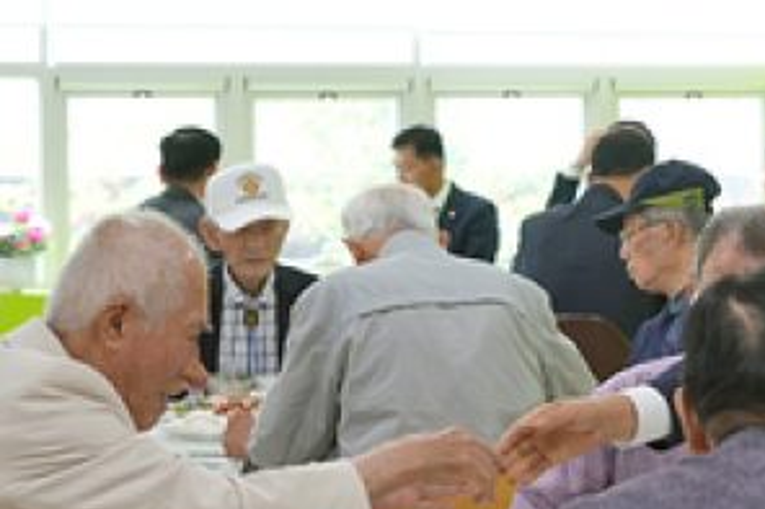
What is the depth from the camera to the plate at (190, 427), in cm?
514.8
